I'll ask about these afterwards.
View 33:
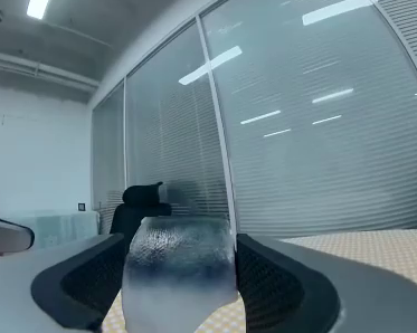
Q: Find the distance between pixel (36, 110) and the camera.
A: 1598 mm
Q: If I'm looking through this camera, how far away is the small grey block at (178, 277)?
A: 81 mm
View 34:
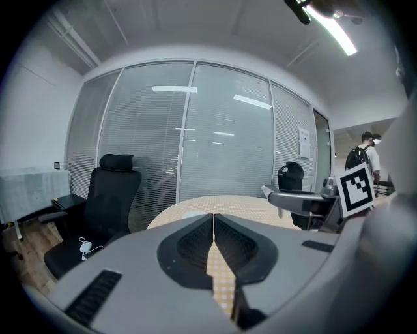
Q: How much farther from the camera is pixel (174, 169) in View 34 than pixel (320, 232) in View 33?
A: 238 mm
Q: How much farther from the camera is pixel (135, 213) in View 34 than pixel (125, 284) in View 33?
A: 811 mm
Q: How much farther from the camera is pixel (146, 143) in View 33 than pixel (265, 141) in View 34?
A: 318 mm
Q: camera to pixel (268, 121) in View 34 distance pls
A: 1060 mm
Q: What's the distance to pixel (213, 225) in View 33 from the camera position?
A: 103 mm
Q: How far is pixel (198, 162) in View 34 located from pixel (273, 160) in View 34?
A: 889 mm
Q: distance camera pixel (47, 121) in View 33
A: 1729 mm
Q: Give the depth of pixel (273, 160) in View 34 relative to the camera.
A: 1072 mm
